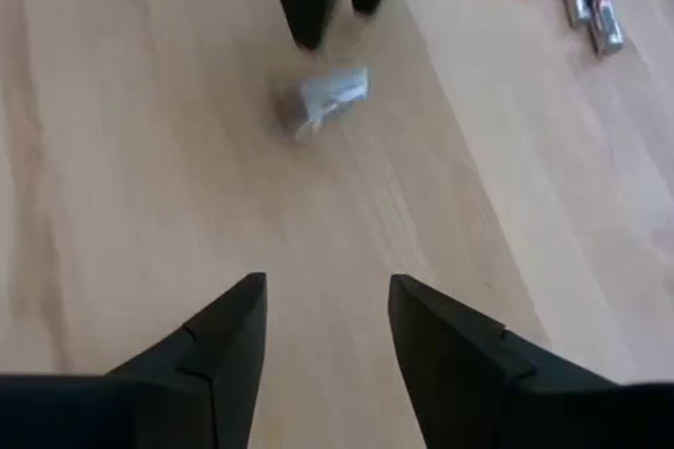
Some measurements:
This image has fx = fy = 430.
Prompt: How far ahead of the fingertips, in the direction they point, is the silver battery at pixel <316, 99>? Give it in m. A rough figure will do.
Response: 0.10 m

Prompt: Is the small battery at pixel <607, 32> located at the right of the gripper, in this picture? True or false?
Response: True

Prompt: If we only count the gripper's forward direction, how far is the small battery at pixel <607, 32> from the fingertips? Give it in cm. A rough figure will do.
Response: 21 cm

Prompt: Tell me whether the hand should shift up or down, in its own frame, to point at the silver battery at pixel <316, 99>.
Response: Up

